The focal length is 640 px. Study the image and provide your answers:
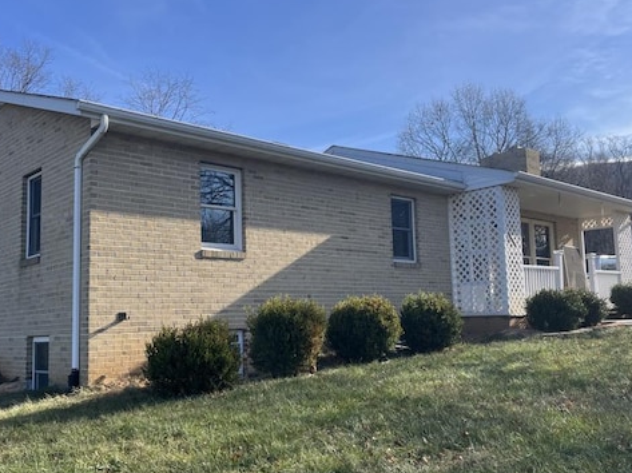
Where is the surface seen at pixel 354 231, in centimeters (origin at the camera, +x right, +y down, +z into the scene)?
(77, -9, 1276)

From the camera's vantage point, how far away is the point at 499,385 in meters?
7.11

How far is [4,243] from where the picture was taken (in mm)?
11890

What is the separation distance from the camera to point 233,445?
17.8 feet

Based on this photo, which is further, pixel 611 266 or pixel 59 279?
pixel 611 266

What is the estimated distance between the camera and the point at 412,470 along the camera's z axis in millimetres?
4551

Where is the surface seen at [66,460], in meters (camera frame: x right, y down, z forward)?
(-2.05, 1.84, 5.27)

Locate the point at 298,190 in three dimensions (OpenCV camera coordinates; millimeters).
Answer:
(-318, -847, 11866)

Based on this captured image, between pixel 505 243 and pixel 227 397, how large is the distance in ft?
26.9

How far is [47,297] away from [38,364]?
52.6 inches

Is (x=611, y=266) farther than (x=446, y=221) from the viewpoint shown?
Yes

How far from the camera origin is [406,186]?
13.8m

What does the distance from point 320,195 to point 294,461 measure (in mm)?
7749

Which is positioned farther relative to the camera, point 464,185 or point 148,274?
point 464,185

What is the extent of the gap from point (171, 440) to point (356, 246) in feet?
24.7

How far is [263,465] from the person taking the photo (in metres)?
4.88

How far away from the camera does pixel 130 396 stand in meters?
7.95

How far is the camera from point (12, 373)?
11185mm

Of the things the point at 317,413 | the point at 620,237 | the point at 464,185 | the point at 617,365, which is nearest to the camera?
the point at 317,413

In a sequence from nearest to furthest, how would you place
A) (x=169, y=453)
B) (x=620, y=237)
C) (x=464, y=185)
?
(x=169, y=453), (x=464, y=185), (x=620, y=237)

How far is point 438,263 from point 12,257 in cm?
863

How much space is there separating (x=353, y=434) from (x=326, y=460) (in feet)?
2.29

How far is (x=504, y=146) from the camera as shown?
45.5 m
